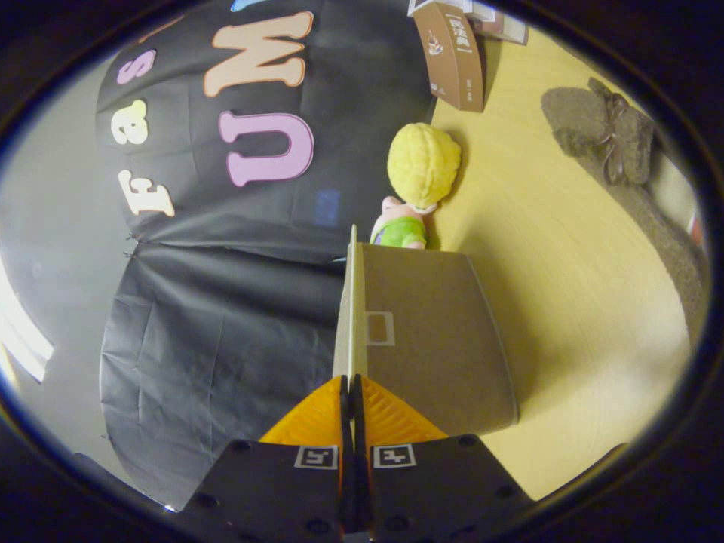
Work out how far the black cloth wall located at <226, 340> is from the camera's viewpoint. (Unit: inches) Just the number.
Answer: 30.7
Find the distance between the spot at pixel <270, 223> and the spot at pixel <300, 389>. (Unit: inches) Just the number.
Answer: 27.9
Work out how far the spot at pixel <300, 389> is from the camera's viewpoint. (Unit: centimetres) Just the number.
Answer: 71.0
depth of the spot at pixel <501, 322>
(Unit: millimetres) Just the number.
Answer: 258
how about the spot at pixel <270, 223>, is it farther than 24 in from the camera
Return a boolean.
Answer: true
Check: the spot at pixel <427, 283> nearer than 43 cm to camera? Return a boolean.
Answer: true
